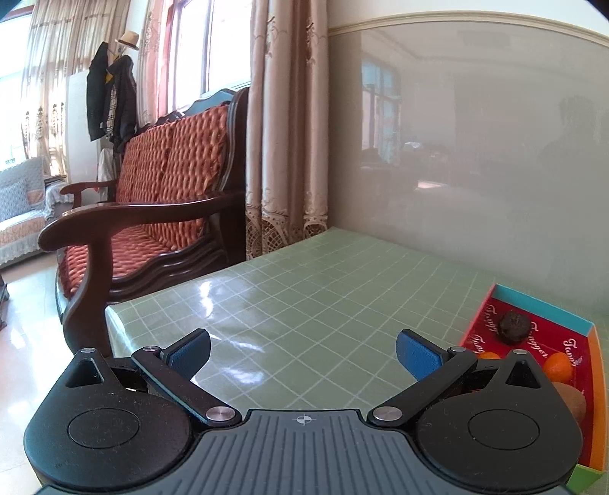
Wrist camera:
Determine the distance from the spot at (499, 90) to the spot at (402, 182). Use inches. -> around 11.9 in
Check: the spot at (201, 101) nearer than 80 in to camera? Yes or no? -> yes
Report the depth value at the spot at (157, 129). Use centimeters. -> around 111.0 cm
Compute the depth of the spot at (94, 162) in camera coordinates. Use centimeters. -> around 195.9 cm
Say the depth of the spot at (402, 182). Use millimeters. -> around 578 mm
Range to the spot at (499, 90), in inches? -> around 14.6 in
